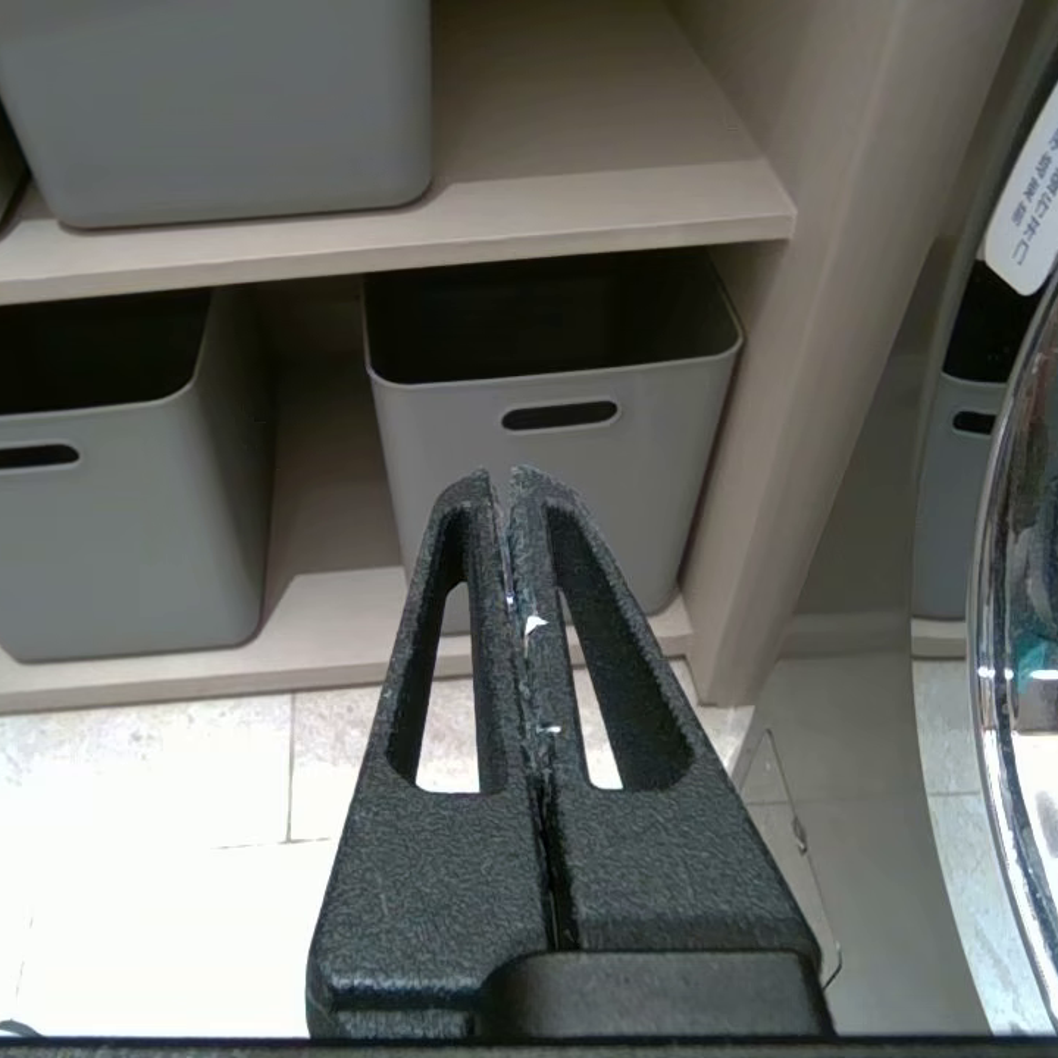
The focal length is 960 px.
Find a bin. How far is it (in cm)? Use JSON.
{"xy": [203, 108], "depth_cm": 50.5}
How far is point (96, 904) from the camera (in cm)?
74.4
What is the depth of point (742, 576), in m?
0.71
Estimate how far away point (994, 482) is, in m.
0.37
